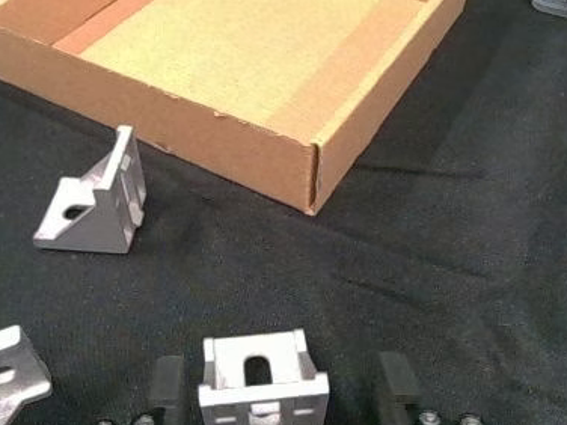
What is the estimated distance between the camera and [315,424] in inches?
7.01

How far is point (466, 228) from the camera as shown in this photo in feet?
0.837

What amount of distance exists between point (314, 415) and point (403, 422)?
0.121ft

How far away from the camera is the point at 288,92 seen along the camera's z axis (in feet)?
1.010

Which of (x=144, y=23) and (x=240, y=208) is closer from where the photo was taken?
(x=240, y=208)

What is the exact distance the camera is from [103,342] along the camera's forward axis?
0.213m

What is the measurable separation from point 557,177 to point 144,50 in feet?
0.735

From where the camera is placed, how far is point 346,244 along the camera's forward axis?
0.247 meters

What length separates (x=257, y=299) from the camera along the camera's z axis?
0.228 meters

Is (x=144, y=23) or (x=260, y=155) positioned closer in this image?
(x=260, y=155)

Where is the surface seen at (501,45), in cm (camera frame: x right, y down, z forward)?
(12.5, -9.7, 34.6)

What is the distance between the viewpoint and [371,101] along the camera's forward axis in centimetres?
26.0

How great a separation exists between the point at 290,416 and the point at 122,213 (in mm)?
100

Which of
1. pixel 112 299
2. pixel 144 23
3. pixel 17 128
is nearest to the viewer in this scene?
pixel 112 299

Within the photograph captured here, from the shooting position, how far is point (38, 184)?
0.858 feet

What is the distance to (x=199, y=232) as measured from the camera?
24.7 cm

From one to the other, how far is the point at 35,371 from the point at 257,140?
11.7cm

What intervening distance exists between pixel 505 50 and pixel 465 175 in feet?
0.363

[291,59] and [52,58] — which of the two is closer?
[52,58]

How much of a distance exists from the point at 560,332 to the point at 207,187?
0.490 feet

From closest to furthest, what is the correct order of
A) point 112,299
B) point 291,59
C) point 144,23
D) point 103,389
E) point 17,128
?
point 103,389
point 112,299
point 17,128
point 291,59
point 144,23

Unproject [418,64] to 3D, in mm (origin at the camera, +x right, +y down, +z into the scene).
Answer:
(71, -79, 317)

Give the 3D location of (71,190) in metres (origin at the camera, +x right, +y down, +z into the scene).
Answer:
(-0.092, -0.009, 0.250)
